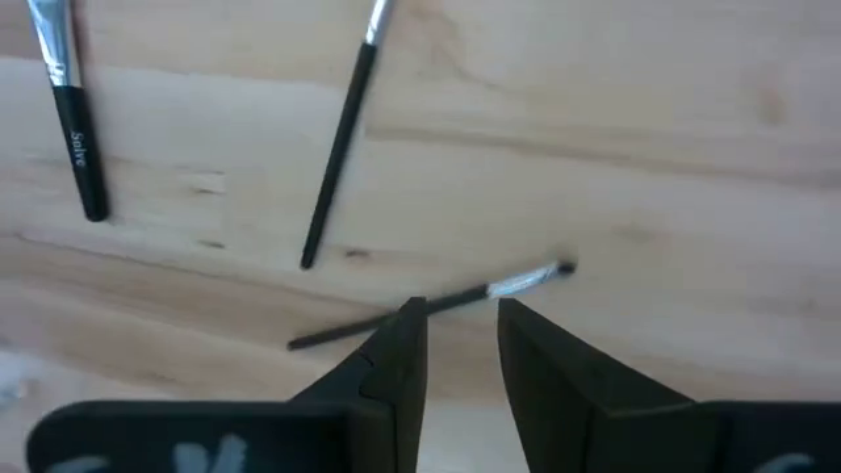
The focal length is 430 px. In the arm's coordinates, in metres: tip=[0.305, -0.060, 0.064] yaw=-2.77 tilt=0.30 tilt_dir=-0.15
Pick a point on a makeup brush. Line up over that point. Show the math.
Makeup brush: pixel (518, 283)
Where the gripper would land: (493, 244)
Offset right in the picture ≈ 0.011 m
Offset up in the picture ≈ -0.016 m
Picture right, in the arm's axes = (cos(yaw), sin(yaw)) = (cos(-2.77), sin(-2.77)) = (-0.932, -0.363)
Picture up, in the arm's axes = (-sin(yaw), cos(yaw)) = (0.363, -0.932)
Move = offset right · picture right + offset up · picture up = 0.011 · (-0.932, -0.363) + (-0.016) · (0.363, -0.932) = (-0.016, 0.011) m
Goal = tip + move = (0.305, -0.060) + (-0.016, 0.011) = (0.289, -0.049) m
Length of the move = √((-0.016)² + 0.011²) = 0.019 m
Lined up already (within 0.02 m)? 0.019 < 0.02, so yes
